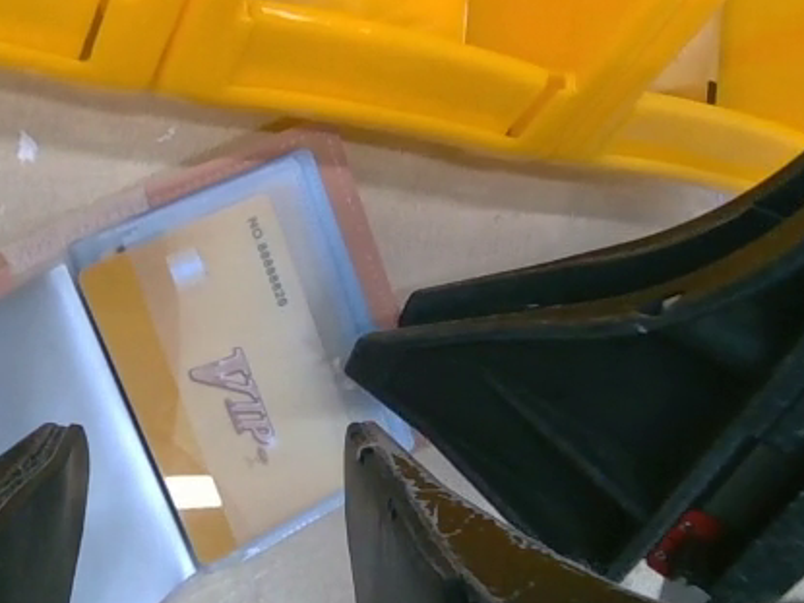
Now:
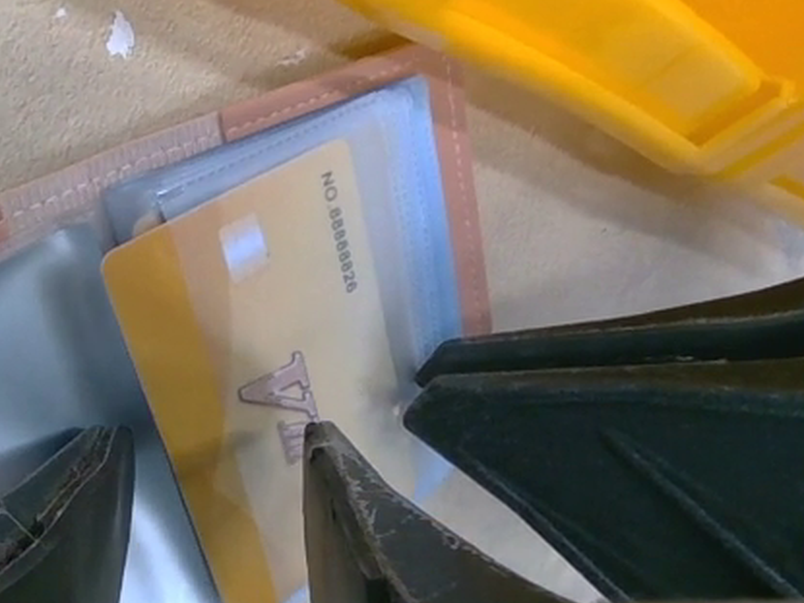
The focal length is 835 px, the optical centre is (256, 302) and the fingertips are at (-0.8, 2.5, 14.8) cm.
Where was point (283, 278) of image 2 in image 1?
[220, 289]
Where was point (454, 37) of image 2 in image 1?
[249, 103]
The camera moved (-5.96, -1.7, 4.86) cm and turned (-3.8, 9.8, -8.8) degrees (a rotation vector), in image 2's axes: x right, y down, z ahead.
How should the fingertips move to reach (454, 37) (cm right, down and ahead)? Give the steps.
Same point in image 1: (249, 103)
Lens distortion: small
With the camera's turn undone = (249, 103) rotated by (3.8, -9.8, 8.8) degrees = (140, 31)
Parallax in x = 140 - 454 = -314 px
Pixels from centre = 140 - 256 = -116 px
Depth = (focal length × move right - pixels from centre × move ahead) / parallax = (835 × (-5.96) - (-116) × 4.86) / (-314) = (-4976.6 - (-563.76)) / (-314) = -4412.84 / (-314) = 14.1 cm
Right of the camera = (x - centre x) × depth / focal length = (454 - 256) × 14.1 / 835 = 3.3 cm
Down from the camera = (y - centre y) × depth / focal length = (37 - 302) × 14.1 / 835 = -4.5 cm
From the fingertips = (right, down, depth) - fingertips = (3.3, -4.5, 14.1) - (-0.8, 2.5, 14.8) = (4.1, -7.0, -0.7) cm
Between the fingers? no
